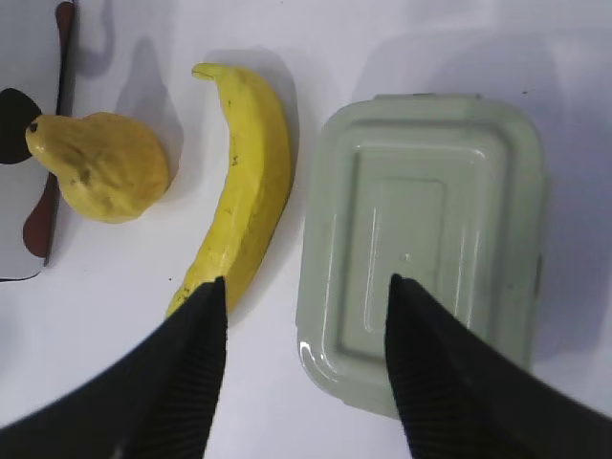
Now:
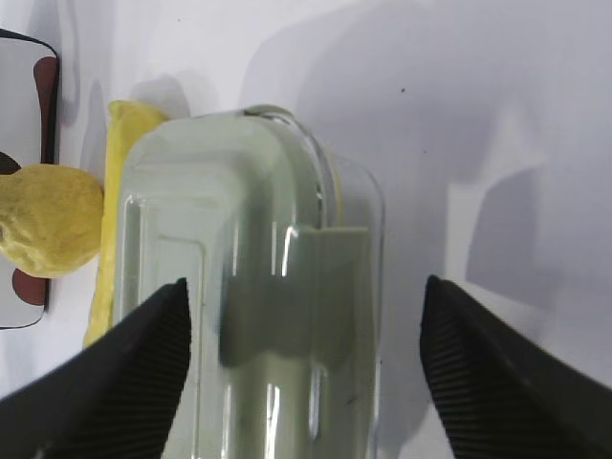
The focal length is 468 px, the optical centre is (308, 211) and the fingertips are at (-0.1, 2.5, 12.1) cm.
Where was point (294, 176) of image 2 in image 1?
[537, 140]
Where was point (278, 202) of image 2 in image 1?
[523, 157]
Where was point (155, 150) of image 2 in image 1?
[383, 114]
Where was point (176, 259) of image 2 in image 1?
[408, 193]
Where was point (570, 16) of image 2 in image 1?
out of view
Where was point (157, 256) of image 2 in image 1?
[381, 192]
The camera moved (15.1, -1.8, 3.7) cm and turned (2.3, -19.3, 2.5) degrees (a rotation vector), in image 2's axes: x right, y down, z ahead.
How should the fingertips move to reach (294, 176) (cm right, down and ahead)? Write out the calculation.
Match in image 1: (537, 140)
Lens distortion: small
Corrected for the turn = (537, 140) rotated by (-2.3, 19.3, -2.5) degrees = (775, 126)
Parallax in x = 775 - 294 = 481 px
Pixels from centre = 775 - 308 = 467 px
Depth = (focal length * move right - pixels from centre * move ahead) / parallax = (468 * 15.1 - 467 * 3.7) / 481 = (7066.8 - 1727.9) / 481 = 5338.9 / 481 = 11.1 cm
Right of the camera = (x - centre x) * depth / focal length = (294 - 308) * 11.1 / 468 = -0.3 cm
Down from the camera = (y - centre y) * depth / focal length = (176 - 211) * 11.1 / 468 = -0.8 cm
Offset = (right, down, depth) - fingertips = (-0.3, -0.8, 11.1) - (-0.1, 2.5, 12.1) = (-0.2, -3.3, -1.0) cm
Between the fingers? no
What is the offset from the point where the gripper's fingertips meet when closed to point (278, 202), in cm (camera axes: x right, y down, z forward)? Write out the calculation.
Match in image 1: (523, 157)
Lens distortion: small
Corrected for the turn = (523, 157) rotated by (-2.3, 19.3, -2.5) degrees = (754, 149)
Parallax in x = 754 - 278 = 476 px
Pixels from centre = 754 - 308 = 446 px
Depth = (focal length * move right - pixels from centre * move ahead) / parallax = (468 * 15.1 - 446 * 3.7) / 476 = (7066.8 - 1650.2) / 476 = 5416.6 / 476 = 11.4 cm
Right of the camera = (x - centre x) * depth / focal length = (278 - 308) * 11.4 / 468 = -0.7 cm
Down from the camera = (y - centre y) * depth / focal length = (202 - 211) * 11.4 / 468 = -0.2 cm
Offset = (right, down, depth) - fingertips = (-0.7, -0.2, 11.4) - (-0.1, 2.5, 12.1) = (-0.6, -2.7, -0.7) cm
Between the fingers? no
